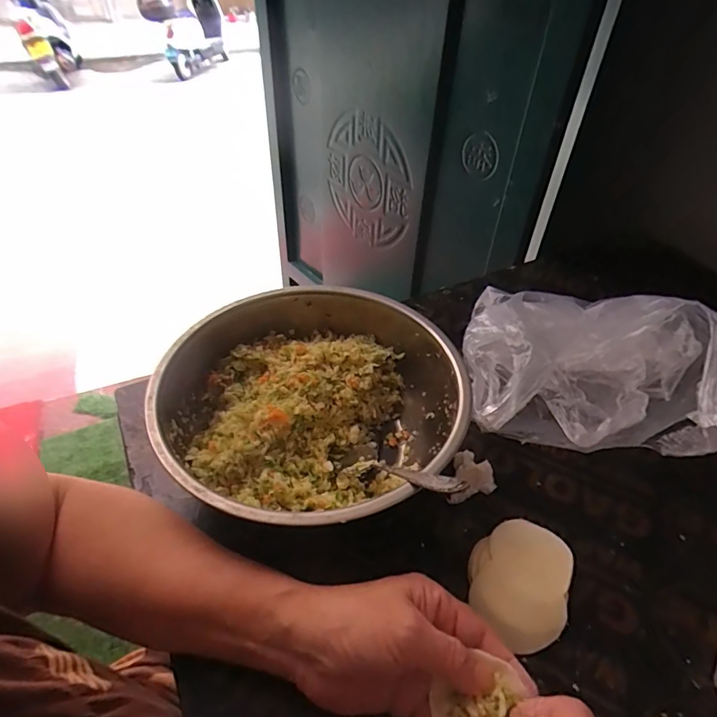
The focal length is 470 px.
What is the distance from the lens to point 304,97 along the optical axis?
0.95 metres

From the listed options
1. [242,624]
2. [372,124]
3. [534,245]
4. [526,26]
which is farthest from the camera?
[372,124]

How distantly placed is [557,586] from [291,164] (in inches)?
40.59

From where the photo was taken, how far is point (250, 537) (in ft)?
1.23

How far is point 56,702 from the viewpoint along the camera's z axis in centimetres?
20.3

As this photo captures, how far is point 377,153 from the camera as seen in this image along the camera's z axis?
82.8 centimetres

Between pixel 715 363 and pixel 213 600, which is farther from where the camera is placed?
pixel 715 363

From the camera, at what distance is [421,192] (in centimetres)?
80.0

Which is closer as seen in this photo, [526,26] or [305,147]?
[526,26]

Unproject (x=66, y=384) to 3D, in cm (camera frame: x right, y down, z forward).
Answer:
(-105.2, 9.3, 168.0)

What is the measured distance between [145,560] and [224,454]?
0.09m

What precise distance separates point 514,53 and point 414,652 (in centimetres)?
63.5

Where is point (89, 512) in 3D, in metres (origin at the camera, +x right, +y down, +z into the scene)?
(-0.181, 0.104, 0.314)

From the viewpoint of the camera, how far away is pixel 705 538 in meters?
0.37

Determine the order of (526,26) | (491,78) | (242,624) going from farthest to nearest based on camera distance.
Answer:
1. (491,78)
2. (526,26)
3. (242,624)

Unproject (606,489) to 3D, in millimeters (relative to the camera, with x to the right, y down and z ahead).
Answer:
(213, 113, 401)

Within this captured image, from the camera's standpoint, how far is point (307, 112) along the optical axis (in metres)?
0.99

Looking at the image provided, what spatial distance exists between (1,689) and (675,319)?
52.3 centimetres

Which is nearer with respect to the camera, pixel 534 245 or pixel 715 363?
pixel 715 363

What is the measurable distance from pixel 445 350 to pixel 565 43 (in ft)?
1.25

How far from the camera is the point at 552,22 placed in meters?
0.50

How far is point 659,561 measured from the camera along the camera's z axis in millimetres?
360

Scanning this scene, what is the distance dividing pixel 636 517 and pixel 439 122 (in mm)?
584
